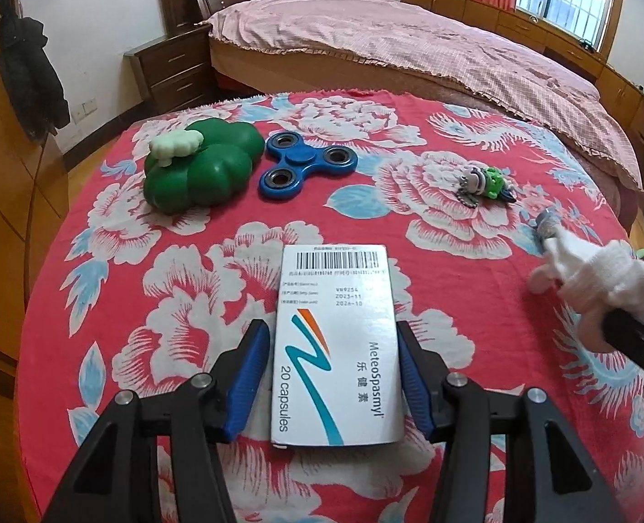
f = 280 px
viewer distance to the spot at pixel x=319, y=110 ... 9.6 in
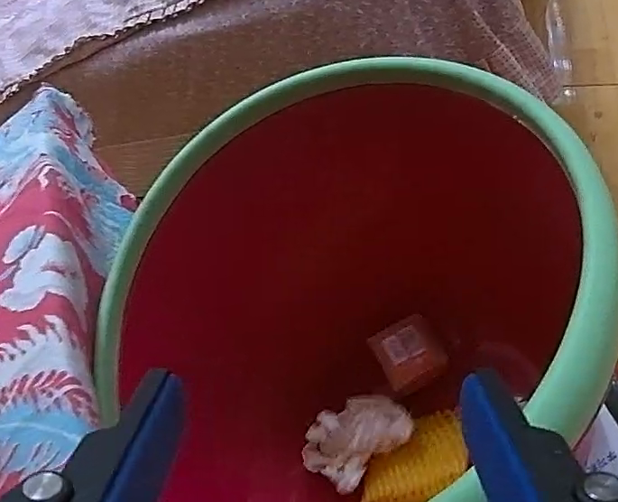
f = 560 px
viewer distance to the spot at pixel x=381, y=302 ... 15.5 in
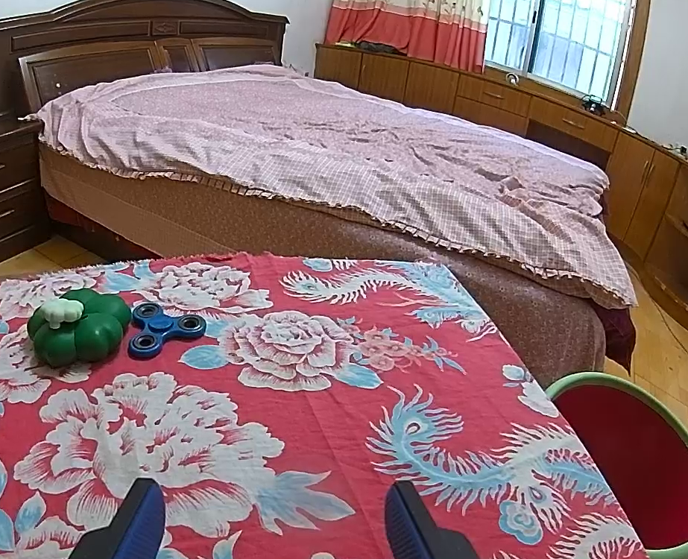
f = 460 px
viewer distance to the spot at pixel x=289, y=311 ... 17.3 in
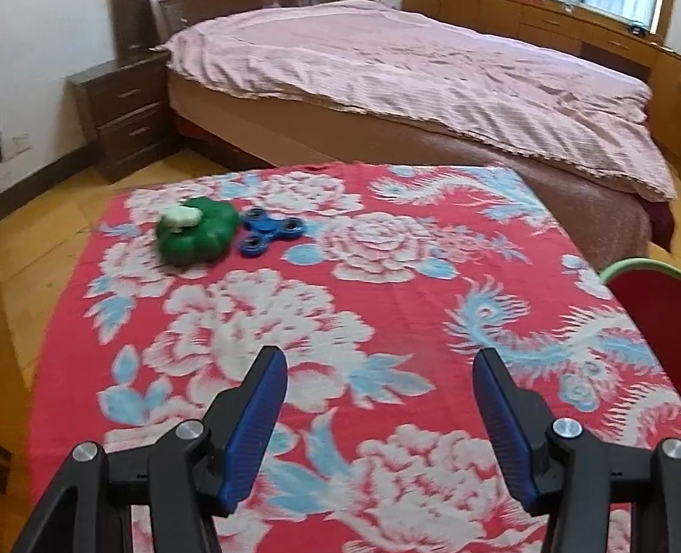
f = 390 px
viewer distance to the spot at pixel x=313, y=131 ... 43.2 in
